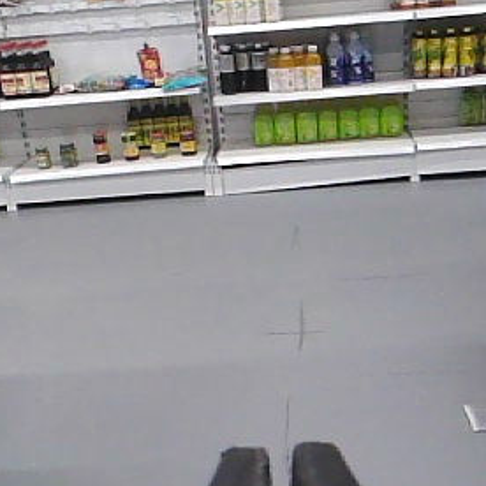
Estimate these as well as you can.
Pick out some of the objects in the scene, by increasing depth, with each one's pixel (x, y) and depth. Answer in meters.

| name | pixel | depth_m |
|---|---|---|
| white store shelf | [333, 20] | 3.756 |
| white store shelf | [384, 87] | 3.858 |
| green bottle | [328, 117] | 4.003 |
| green bottle | [349, 127] | 4.021 |

